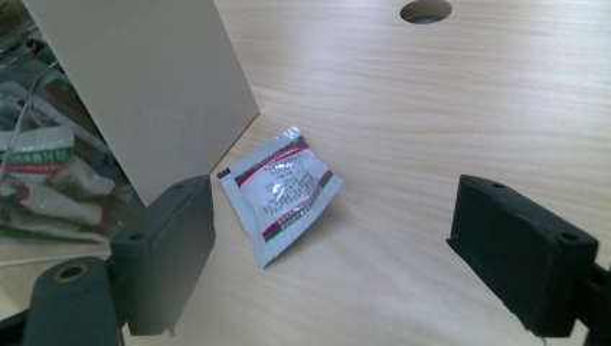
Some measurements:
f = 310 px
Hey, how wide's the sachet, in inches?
Roughly 2.6 inches.

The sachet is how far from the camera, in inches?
Roughly 8.1 inches.

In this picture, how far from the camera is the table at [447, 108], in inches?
Roughly 9.0 inches.

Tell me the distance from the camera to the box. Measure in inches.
Roughly 6.9 inches.

